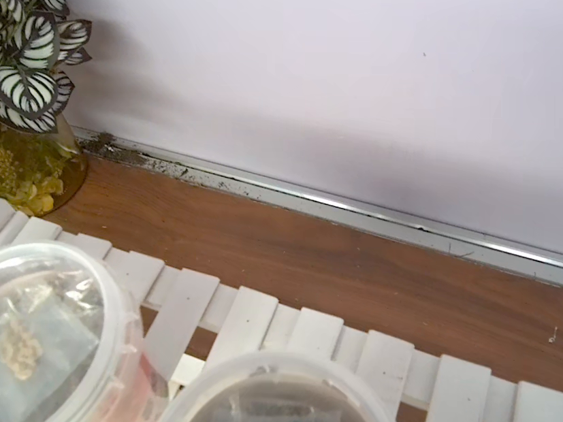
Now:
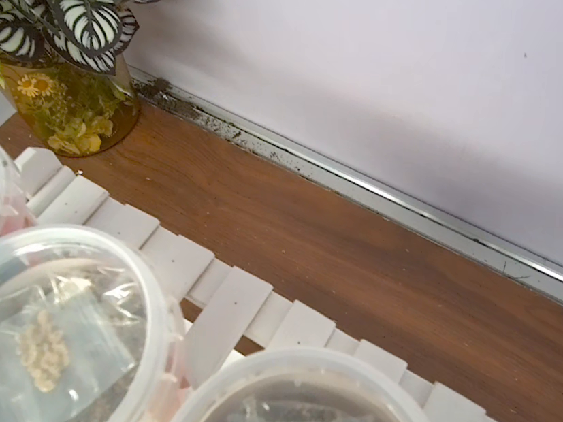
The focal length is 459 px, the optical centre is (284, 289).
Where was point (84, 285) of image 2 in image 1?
[48, 291]
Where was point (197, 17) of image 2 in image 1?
[129, 70]
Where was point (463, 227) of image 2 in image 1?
[405, 218]
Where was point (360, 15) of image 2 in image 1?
[275, 43]
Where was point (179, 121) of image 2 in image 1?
[127, 169]
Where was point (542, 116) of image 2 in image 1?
[449, 104]
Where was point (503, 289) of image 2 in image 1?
[450, 267]
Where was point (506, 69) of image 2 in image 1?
[409, 69]
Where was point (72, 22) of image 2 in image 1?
[9, 90]
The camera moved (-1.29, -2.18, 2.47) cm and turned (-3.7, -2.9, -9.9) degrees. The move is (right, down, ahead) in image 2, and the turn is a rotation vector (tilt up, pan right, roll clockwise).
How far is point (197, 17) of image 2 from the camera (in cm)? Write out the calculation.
Same point in image 1: (129, 70)
Lens distortion: small, but non-square pixels can throw off triangulation
Estimated depth: about 53.2 cm
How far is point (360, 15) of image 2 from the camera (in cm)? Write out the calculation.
Same point in image 1: (275, 43)
Lens distortion: small, but non-square pixels can throw off triangulation
Estimated depth: about 40.7 cm
